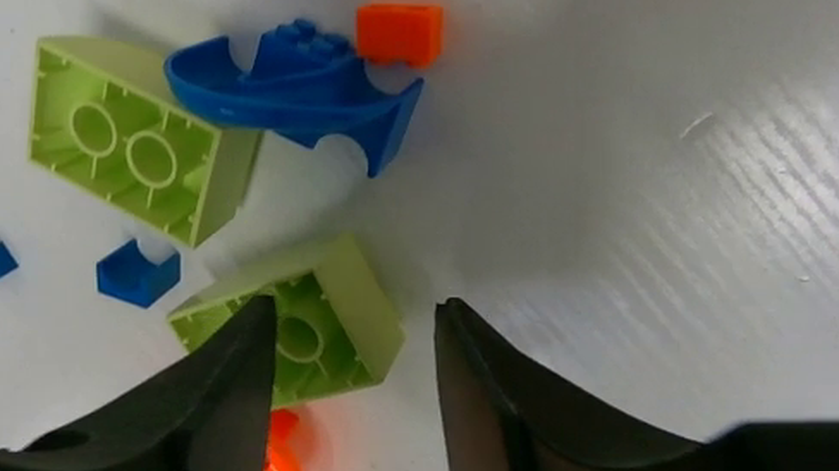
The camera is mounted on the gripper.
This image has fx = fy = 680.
Q: Would the lime green lego located at (x=110, y=129) have a bigger row number than the lime green brick located at (x=341, y=334) in an image array where row 0 is the top?
A: No
Q: Trimming the image from the top edge downward, which of the lime green lego located at (x=110, y=129) or the lime green brick located at (x=341, y=334) stays visible longer?
A: The lime green brick
Q: If a tool must reach the lime green brick located at (x=341, y=334) from the side not facing the lime green lego located at (x=110, y=129), is that left or right, from the camera's view?
A: Right
